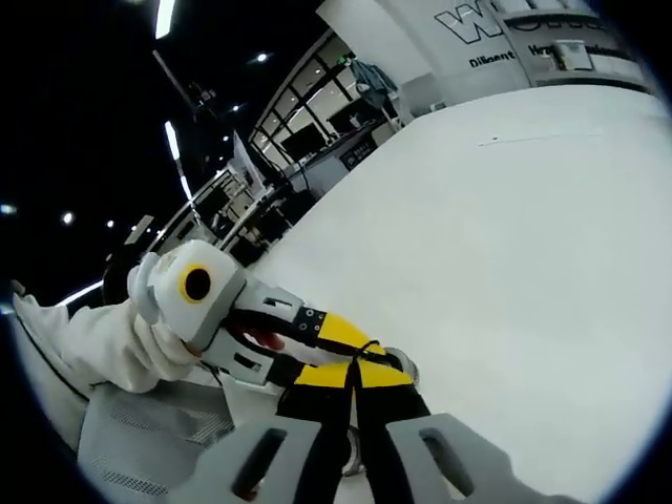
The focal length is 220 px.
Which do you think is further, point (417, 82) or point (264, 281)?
point (417, 82)

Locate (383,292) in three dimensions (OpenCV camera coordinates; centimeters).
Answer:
(3.5, 3.4, 21.2)

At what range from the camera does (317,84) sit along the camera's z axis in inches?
119.05

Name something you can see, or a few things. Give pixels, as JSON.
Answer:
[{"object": "wheel", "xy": [405, 369]}]

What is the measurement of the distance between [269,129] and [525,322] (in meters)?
5.822

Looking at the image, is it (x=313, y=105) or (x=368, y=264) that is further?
(x=313, y=105)

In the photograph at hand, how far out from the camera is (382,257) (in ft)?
0.839

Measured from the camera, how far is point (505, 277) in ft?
0.453

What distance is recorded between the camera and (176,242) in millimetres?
4292

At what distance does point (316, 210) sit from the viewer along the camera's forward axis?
1.931ft

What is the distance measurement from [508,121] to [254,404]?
668 mm

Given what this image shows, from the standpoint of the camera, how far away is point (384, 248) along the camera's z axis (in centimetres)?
26.8

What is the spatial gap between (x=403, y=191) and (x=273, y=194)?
47.3 cm

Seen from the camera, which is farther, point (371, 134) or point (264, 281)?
point (371, 134)

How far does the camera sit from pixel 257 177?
64.4 cm

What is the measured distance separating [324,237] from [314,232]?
2.54 inches

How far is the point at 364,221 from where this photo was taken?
1.172 feet

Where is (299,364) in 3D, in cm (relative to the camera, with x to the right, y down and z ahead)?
(-3.0, 6.9, 12.8)
